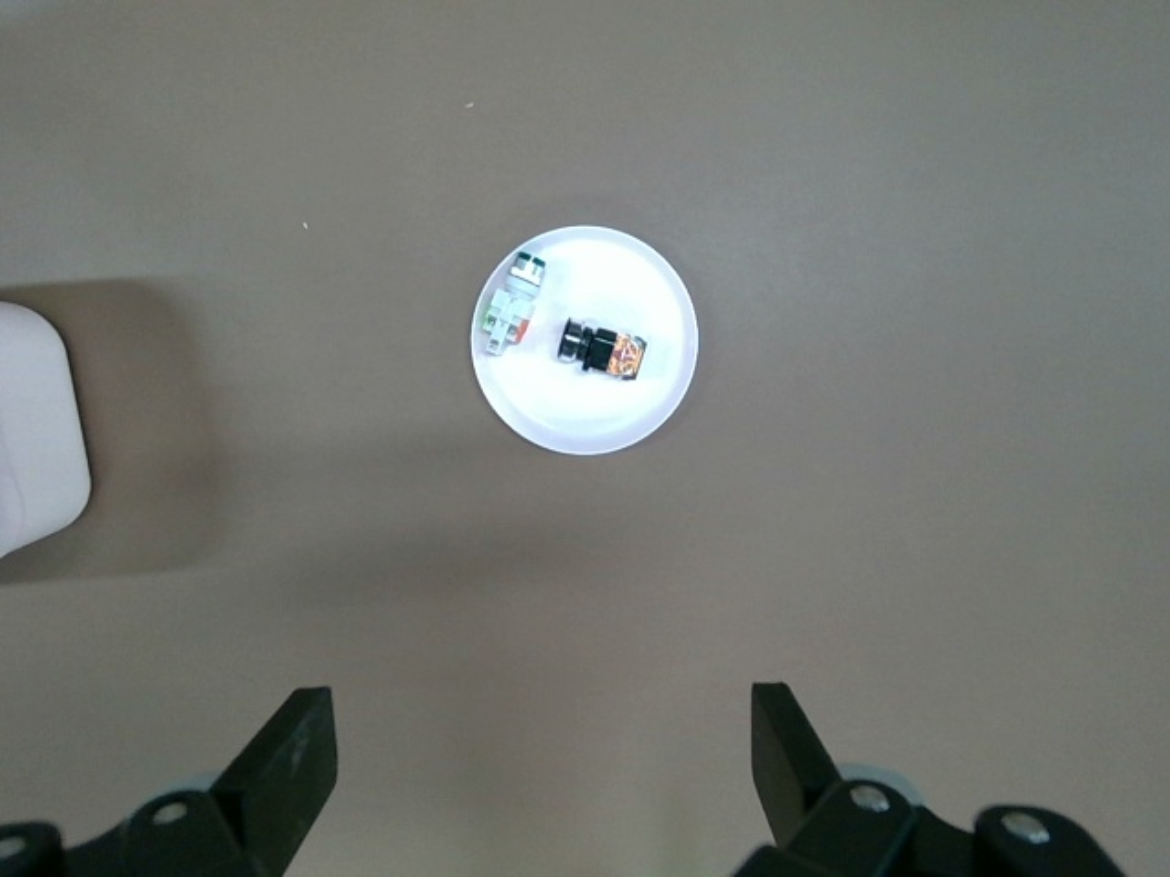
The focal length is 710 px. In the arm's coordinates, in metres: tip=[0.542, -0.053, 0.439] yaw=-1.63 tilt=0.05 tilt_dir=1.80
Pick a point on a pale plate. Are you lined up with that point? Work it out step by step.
Pale plate: at (595, 413)
Where the gripper would land: (596, 444)
Error right in the picture: about -0.001 m
Error up in the picture: about 0.025 m
Picture right, in the arm's axes = (cos(yaw), sin(yaw)) = (cos(-1.63), sin(-1.63)) = (-0.059, -0.998)
Picture up, in the arm's axes = (-sin(yaw), cos(yaw)) = (0.998, -0.059)
Move = error right * picture right + error up * picture up = -0.001 * (-0.059, -0.998) + 0.025 * (0.998, -0.059) = (0.025, 0.000) m
New position = tip + move = (0.542, -0.053) + (0.025, 0.000) = (0.567, -0.053) m
Length of the move = sqrt(0.025^2 + 0.000^2) = 0.025 m
Lined up (within 0.02 m)? 0.025 >= 0.02, so no
